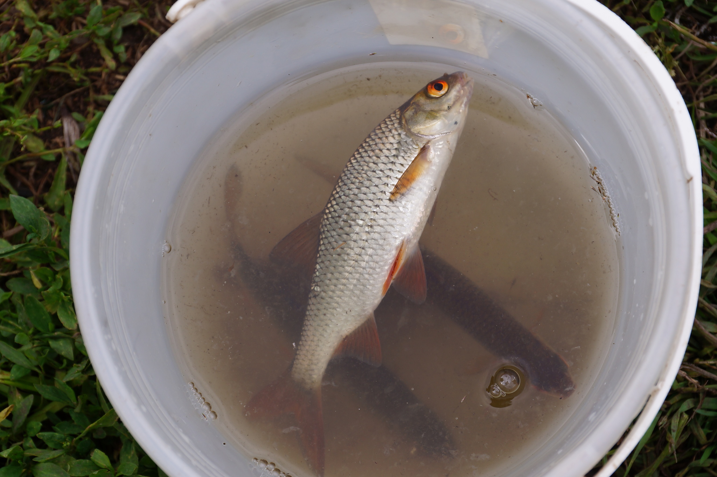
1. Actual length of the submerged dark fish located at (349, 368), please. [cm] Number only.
19.0
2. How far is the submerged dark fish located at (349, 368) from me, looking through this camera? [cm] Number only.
30.4
